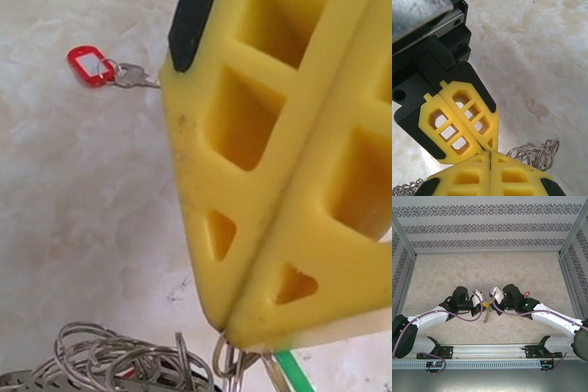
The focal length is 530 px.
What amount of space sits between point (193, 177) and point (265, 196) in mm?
12

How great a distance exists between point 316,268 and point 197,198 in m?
0.02

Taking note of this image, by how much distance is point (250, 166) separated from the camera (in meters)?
0.08

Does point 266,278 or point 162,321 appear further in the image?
point 162,321

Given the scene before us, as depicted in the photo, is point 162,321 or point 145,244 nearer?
point 162,321

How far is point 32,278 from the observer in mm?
262

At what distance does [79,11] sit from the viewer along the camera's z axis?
42.9 centimetres

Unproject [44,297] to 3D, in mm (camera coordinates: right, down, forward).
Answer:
(-73, 49, 255)

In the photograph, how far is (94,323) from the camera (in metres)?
0.25

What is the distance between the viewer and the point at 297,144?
61 millimetres

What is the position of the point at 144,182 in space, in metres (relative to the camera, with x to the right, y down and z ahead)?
(-0.030, -0.007, 0.310)

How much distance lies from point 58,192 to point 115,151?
45mm

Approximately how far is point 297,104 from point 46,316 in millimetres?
216

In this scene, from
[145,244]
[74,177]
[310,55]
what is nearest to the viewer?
[310,55]

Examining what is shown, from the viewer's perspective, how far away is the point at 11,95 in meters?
0.35

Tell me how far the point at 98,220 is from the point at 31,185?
1.84 inches

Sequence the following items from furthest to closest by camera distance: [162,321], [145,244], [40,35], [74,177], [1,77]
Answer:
1. [40,35]
2. [1,77]
3. [74,177]
4. [145,244]
5. [162,321]

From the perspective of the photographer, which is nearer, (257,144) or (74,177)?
(257,144)

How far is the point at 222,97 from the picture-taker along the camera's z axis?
2.77 inches

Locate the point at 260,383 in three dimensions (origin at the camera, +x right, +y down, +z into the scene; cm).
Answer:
(2.9, 8.5, 23.1)

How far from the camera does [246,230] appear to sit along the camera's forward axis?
6.6 centimetres

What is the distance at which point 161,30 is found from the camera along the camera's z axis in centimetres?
41.9
